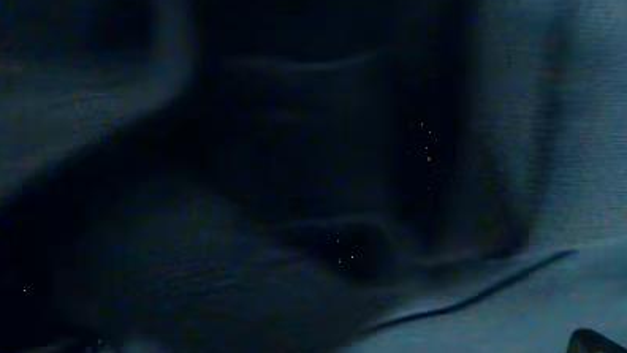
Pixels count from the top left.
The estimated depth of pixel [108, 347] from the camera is 9.4 centimetres.
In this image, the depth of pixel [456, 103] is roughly 9.8 centimetres.
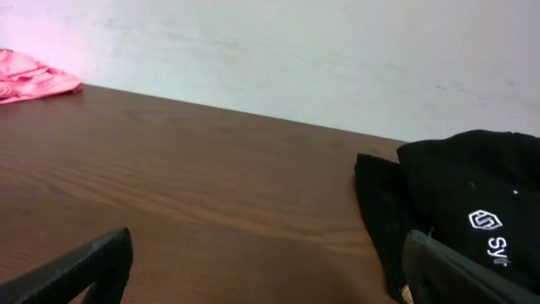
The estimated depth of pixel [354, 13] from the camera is 50.4 centimetres.
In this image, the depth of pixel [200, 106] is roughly 61.8 centimetres.
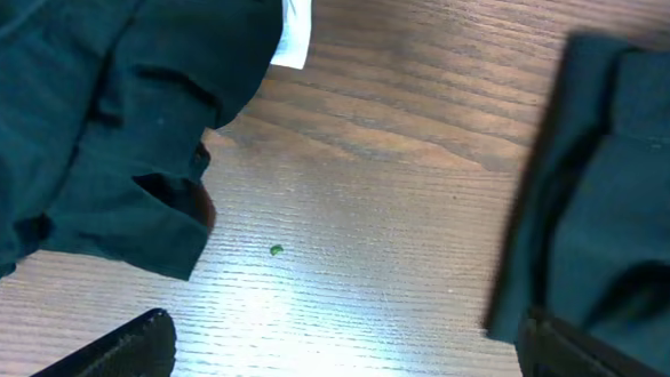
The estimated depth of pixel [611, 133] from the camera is 24.7 centimetres.
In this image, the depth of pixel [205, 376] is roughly 23.6 centimetres.
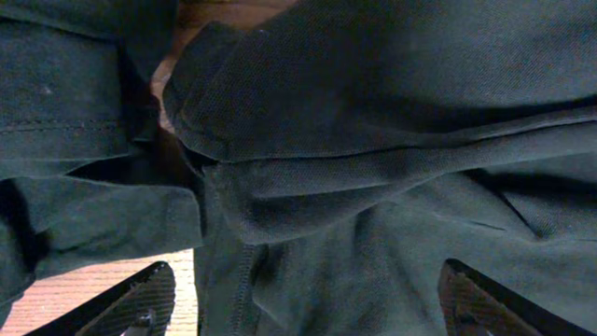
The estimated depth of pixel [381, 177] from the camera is 11.6 centimetres.
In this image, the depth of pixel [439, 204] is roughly 14.9 centimetres.
